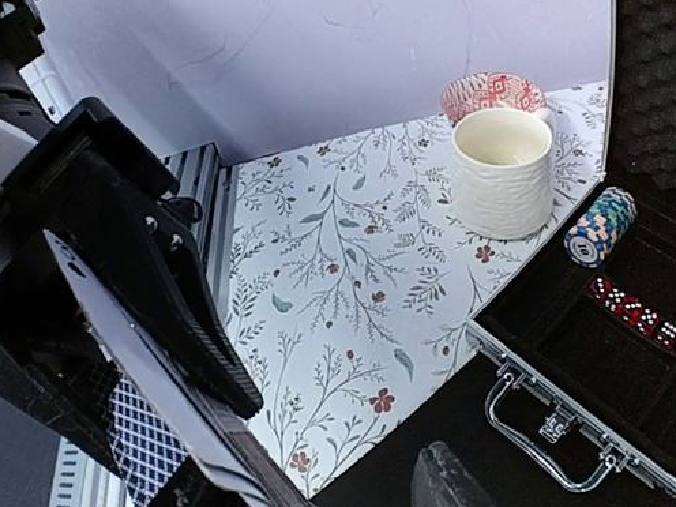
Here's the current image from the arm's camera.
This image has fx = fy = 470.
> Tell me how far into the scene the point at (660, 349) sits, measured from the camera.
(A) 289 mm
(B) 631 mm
A
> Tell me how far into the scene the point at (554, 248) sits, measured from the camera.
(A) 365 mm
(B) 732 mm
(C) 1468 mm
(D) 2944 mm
A
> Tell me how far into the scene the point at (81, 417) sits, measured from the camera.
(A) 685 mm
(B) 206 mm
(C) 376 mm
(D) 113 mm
D
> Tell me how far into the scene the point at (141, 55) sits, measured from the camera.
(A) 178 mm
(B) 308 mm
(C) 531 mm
C
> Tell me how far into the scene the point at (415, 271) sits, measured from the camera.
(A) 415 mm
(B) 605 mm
A
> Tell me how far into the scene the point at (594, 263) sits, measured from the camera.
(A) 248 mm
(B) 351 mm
B
